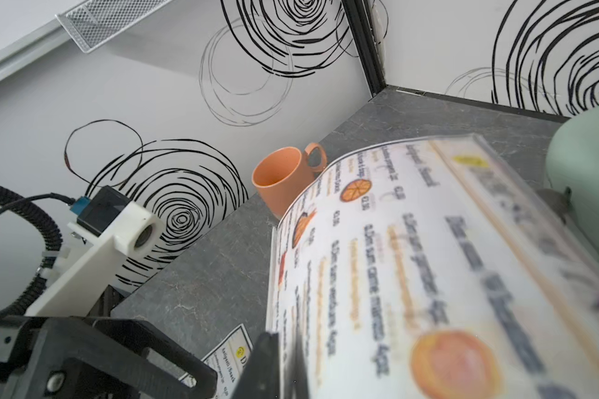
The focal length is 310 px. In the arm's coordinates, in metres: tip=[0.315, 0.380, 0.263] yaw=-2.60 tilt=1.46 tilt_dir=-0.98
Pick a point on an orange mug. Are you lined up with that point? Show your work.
Orange mug: pixel (282, 186)
Where the gripper would land if it went straight down: (296, 345)
Error right in the image ≈ -0.091 m
Error up in the image ≈ 0.318 m
Image right, in the arm's axes = (cos(yaw), sin(yaw)) = (cos(-2.60), sin(-2.60)) = (-0.857, -0.516)
Image up, in the arm's axes = (-sin(yaw), cos(yaw)) = (0.516, -0.857)
Move = error right * image right + error up * image up = -0.091 * (-0.857, -0.516) + 0.318 * (0.516, -0.857) = (0.242, -0.226) m
Goal = tip + move = (0.315, 0.380) + (0.242, -0.226) = (0.557, 0.154) m
Distance to move = sqrt(0.242^2 + (-0.226)^2) = 0.331 m
Lined up (within 0.02 m)? 0.331 >= 0.02, so no
